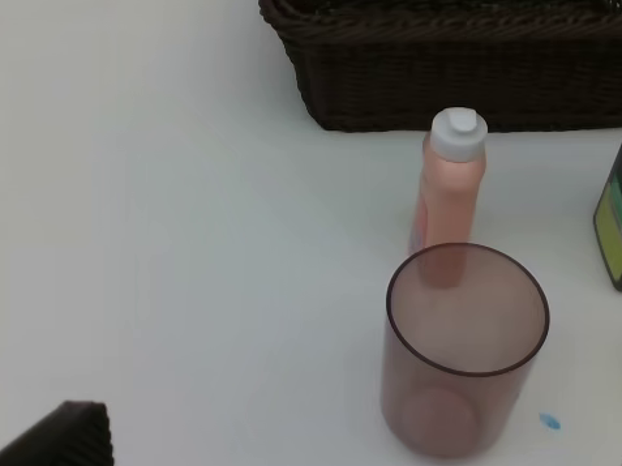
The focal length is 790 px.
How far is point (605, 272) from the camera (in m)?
0.49
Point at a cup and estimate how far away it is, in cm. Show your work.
Location: (464, 349)
Edges: (385, 347), (534, 355)
Span in pixels = √((534 − 385)² + (355 − 347)²) = 149 px
Physical span ≈ 6.5 cm
Depth = focal length × physical span ÷ span in pixels = 790 × 6.5 ÷ 149 = 34.5 cm
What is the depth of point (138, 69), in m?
0.61
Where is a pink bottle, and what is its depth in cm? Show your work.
Location: (450, 192)
Edges: (420, 178), (479, 186)
Span in pixels = √((479 − 420)² + (186 − 178)²) = 60 px
Physical span ≈ 3.0 cm
Depth = focal length × physical span ÷ span in pixels = 790 × 3.0 ÷ 60 = 39.5 cm
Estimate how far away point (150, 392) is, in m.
0.43
